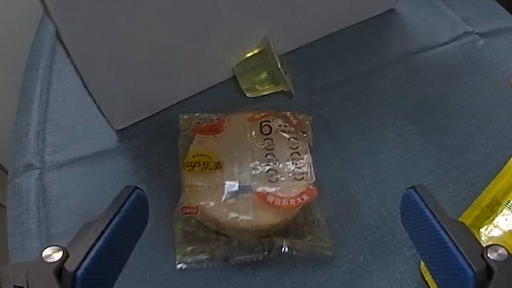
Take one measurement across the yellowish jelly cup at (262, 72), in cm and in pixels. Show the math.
True size ≈ 3.4 cm
Edge pixels: (238, 85), (282, 63)
Apparent size = √((282 − 238)² + (85 − 63)²) = 49 px
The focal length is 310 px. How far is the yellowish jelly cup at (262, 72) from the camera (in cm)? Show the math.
Distance = focal length × true size / apparent size = 310 × 3.4 / 49 = 21.5 cm
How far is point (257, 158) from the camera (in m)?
0.17
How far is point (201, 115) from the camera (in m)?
0.19
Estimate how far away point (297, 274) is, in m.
0.14
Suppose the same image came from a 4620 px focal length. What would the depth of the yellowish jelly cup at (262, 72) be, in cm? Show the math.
Distance = focal length × true size / apparent size = 4620 × 3.4 / 49 = 320.6 cm
